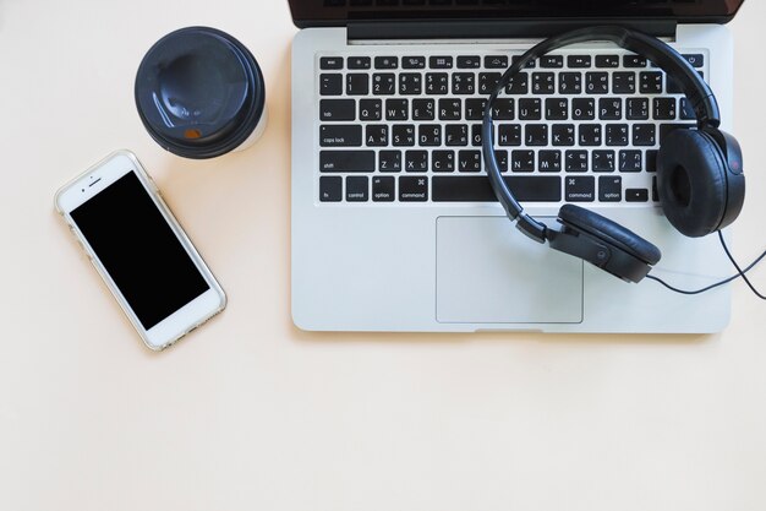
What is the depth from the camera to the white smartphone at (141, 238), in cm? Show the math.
Edges: (88, 169), (194, 330)
Real size parallel to the image plane: about 18.8 cm
Size in pixels = sqrt((194 - 88)^2 + (330 - 169)^2) = 193 px
Focal length: about 590 px
Depth = focal length * real size / size in pixels = 590 * 18.8 / 193 = 57.5 cm
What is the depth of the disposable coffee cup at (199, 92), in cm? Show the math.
Edges: (199, 25), (199, 159)
Real size parallel to the image plane: about 11.5 cm
Size in pixels = 159 - 25 = 134 px
Depth = focal length * real size / size in pixels = 590 * 11.5 / 134 = 50.6 cm
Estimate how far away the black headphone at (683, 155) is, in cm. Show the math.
Edges: (481, 150), (741, 150)
Real size parallel to the image plane: about 21.9 cm
Size in pixels = 741 - 481 = 260 px
Depth = focal length * real size / size in pixels = 590 * 21.9 / 260 = 49.7 cm
